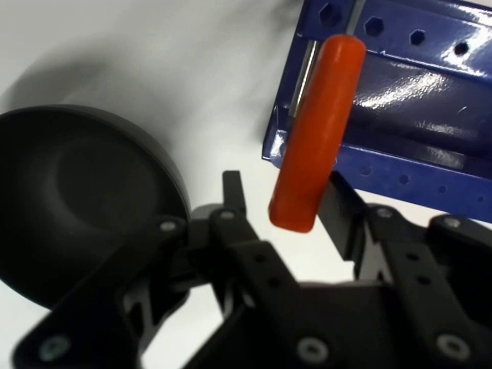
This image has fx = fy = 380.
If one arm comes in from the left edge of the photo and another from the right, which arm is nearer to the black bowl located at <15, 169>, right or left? Left
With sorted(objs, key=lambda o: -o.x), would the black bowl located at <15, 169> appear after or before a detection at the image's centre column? After
